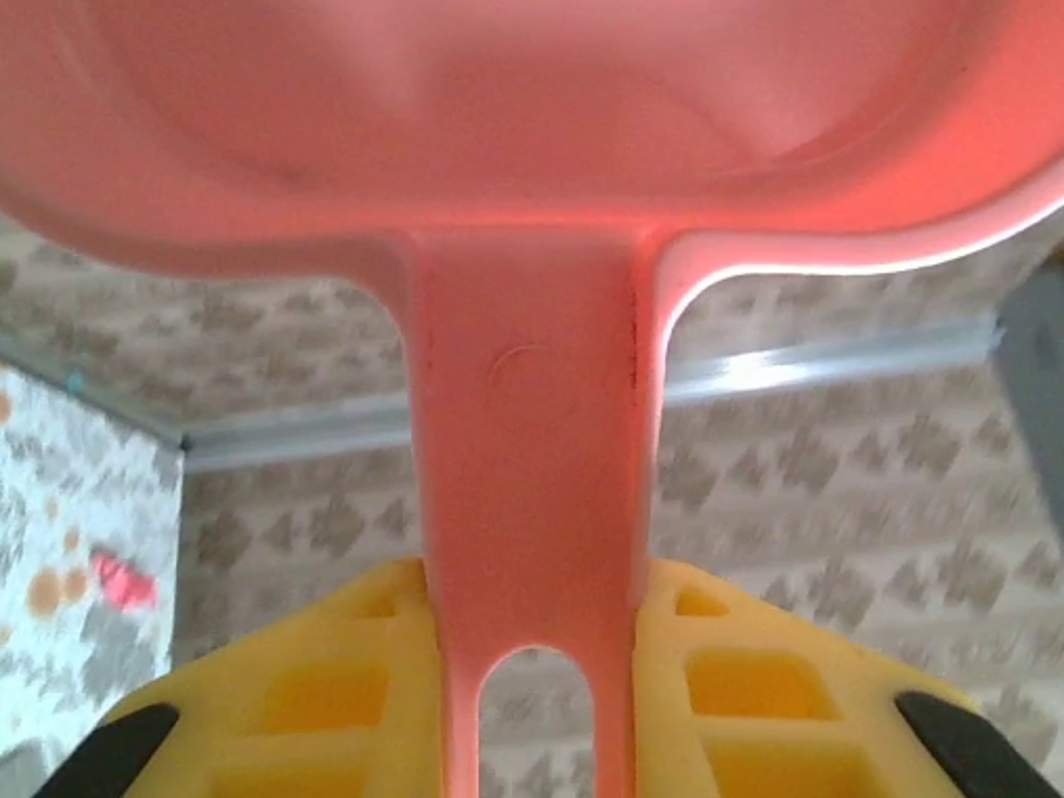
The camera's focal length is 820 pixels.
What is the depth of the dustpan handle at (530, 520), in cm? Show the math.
True size ~ 2.1 cm
Endpoints: (424, 520), (645, 520)
Size in the image = 645 - 424 = 221 px
Distance from the camera = focal length * true size / size in the image = 820 * 2.1 / 221 = 7.8 cm
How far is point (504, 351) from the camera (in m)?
0.076
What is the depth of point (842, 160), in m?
0.105
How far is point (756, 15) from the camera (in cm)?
10.9
